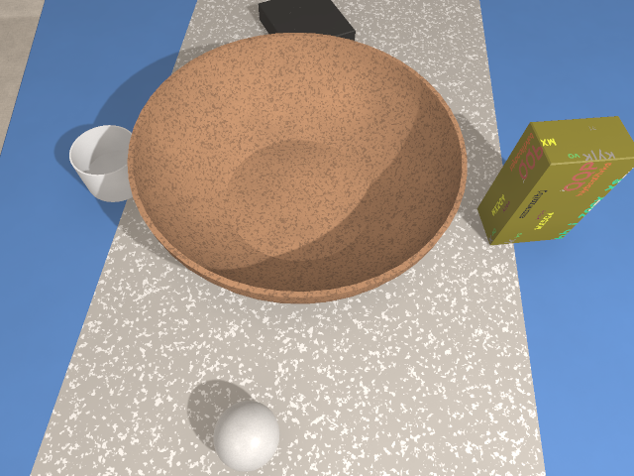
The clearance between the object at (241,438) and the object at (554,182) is 21.5 cm.
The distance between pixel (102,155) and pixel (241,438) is 27.1 cm.
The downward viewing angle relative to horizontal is 60°.
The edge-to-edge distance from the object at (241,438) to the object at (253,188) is 6.1 cm.
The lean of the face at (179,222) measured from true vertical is 44°.
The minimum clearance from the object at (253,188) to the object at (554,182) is 3.2 cm.
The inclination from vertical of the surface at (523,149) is 0°.
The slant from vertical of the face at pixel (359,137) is 55°.
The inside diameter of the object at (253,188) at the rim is 23.0 cm.
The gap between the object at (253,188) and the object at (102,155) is 2.2 cm.
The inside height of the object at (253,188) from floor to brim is 6.7 cm.
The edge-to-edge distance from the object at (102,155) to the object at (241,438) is 19.6 cm.
